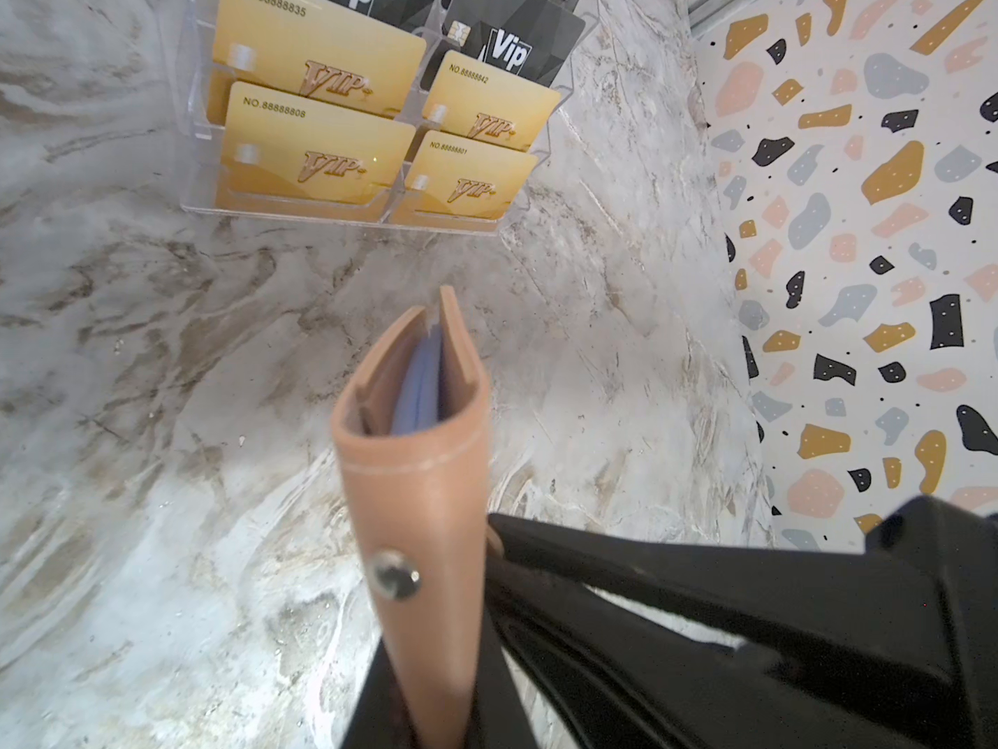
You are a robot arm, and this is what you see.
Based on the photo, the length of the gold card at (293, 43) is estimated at 3.2 inches.
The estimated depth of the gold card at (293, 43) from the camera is 7.2 inches.
